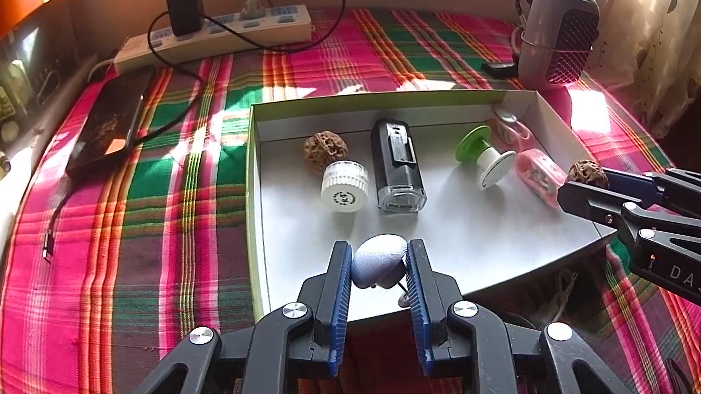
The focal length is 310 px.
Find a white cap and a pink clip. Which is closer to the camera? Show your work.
White cap: pixel (345, 186), depth ≈ 16.7 cm
Pink clip: pixel (537, 171), depth ≈ 20.7 cm
Depths: 16.7 < 20.7
Answer: white cap
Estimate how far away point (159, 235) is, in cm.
15.8
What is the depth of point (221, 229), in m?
0.169
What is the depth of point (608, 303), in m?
0.156
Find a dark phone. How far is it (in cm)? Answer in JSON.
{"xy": [113, 134], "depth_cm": 19.2}
